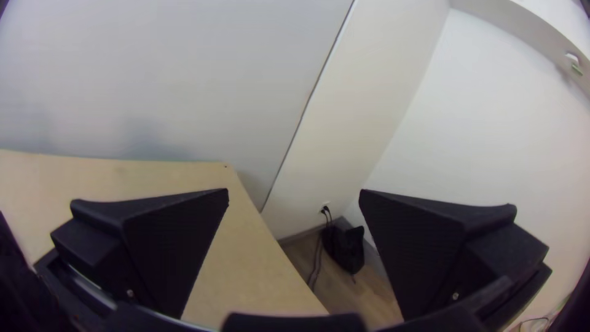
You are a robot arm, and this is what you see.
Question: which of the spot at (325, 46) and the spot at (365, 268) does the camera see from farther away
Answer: The spot at (365, 268).

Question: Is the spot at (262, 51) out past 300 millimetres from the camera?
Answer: Yes.

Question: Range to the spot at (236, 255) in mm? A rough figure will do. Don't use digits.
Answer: Three hundred forty-two millimetres.

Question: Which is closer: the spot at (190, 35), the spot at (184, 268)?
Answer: The spot at (184, 268).

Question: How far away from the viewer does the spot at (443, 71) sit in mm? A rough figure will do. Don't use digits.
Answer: One thousand one hundred eighty millimetres.

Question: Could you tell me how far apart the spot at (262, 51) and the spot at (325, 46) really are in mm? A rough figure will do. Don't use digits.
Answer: Two hundred thirty-six millimetres.

